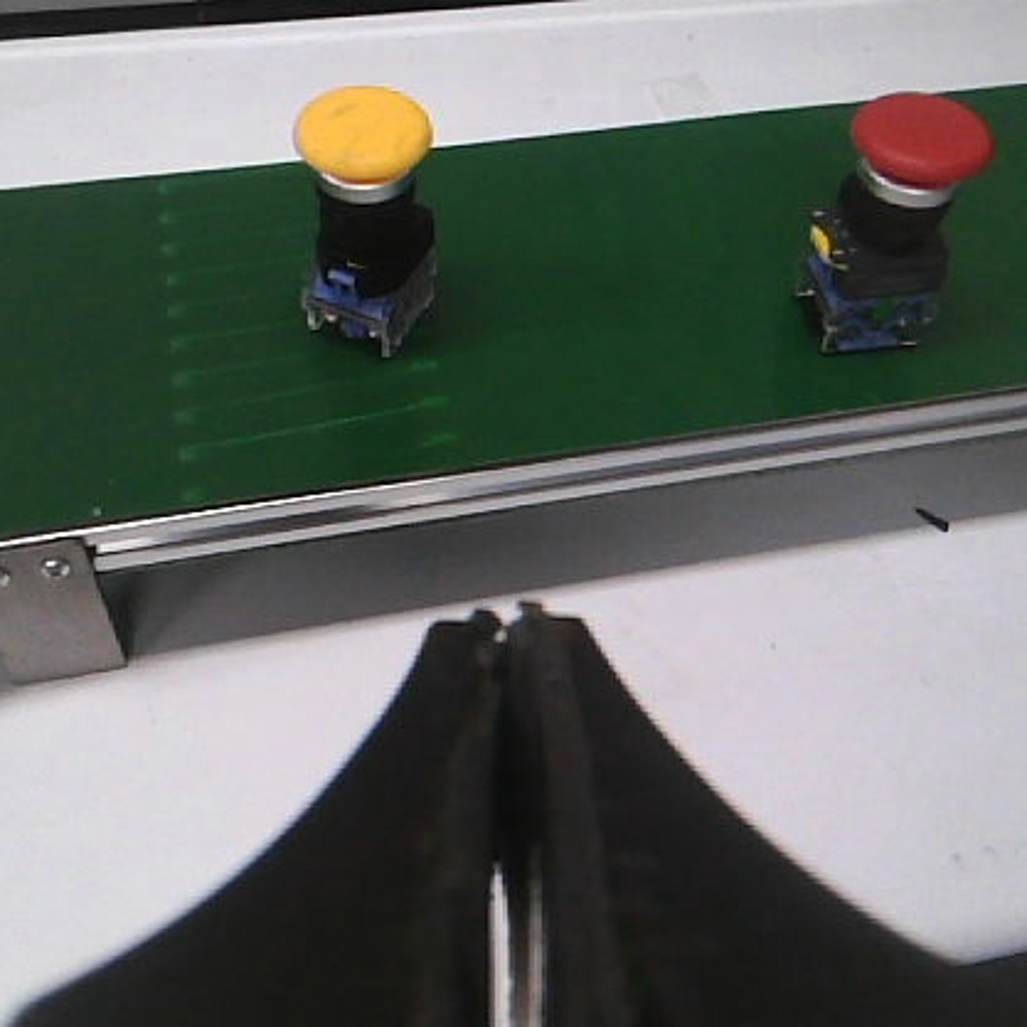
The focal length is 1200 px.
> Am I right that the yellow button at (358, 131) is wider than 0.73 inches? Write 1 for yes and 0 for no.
1
